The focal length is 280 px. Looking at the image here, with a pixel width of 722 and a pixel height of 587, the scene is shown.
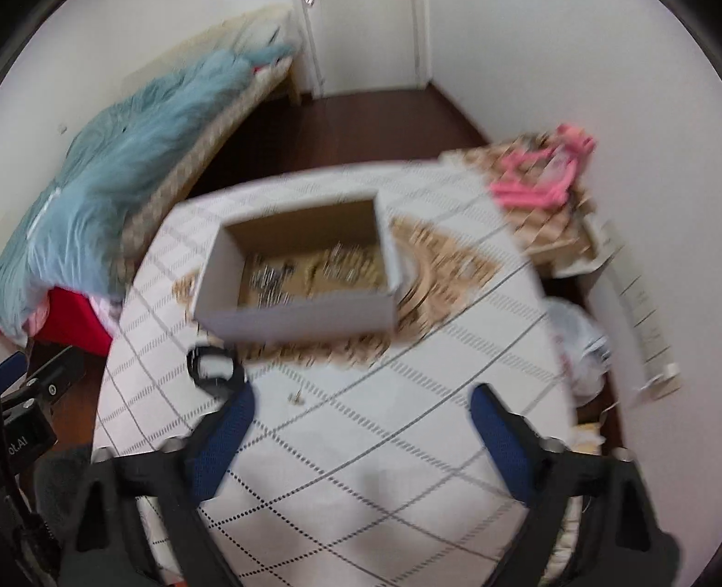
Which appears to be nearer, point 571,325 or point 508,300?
point 508,300

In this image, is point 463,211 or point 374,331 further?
point 463,211

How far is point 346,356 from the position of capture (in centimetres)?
26.0

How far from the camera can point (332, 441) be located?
217 millimetres

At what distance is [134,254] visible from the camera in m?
0.472

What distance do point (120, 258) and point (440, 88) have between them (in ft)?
7.231

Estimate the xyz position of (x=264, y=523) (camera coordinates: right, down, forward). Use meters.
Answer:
(-0.085, 0.199, 0.177)

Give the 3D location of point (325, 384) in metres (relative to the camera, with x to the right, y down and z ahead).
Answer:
(-0.032, 0.082, 0.247)

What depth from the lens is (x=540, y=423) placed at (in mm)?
199

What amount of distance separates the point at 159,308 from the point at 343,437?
0.300m

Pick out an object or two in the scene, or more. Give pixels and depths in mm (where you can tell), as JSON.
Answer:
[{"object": "beaded bracelet", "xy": [345, 266]}, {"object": "pink plush toy", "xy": [543, 177], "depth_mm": 622}, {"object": "wall socket strip", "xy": [641, 316]}, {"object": "white plastic bag", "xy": [576, 340], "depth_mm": 500}]

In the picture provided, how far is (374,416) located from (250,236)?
23.3 centimetres

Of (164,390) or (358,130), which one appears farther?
(358,130)

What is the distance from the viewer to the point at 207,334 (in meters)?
0.290

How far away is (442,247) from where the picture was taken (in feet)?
1.048

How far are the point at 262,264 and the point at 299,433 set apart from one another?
0.664 feet

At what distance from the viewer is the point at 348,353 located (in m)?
0.261

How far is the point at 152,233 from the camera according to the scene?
52.2 cm
